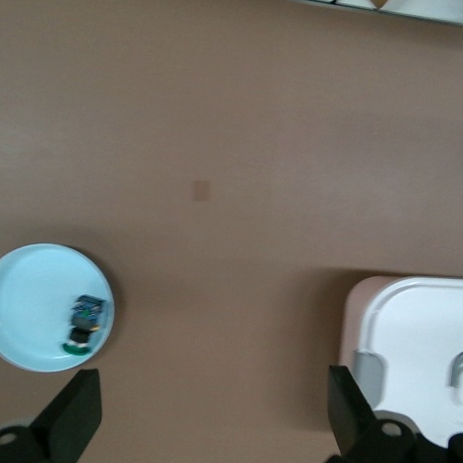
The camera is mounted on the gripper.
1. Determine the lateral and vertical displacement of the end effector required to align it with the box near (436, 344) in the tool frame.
right: 0.227 meters, down: 0.089 meters
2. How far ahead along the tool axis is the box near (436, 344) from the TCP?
0.254 meters
